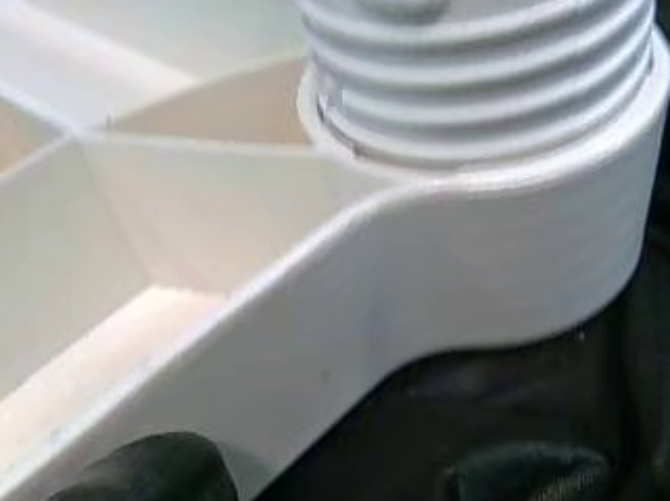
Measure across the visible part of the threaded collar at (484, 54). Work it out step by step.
Actual span ≈ 4.4 cm
Edge pixels: (315, 93), (653, 16)
Apparent span = sqrt((653 - 315)^2 + (93 - 16)^2) = 347 px
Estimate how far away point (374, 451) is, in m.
0.12
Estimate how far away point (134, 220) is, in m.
0.15
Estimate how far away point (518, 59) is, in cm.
9.7
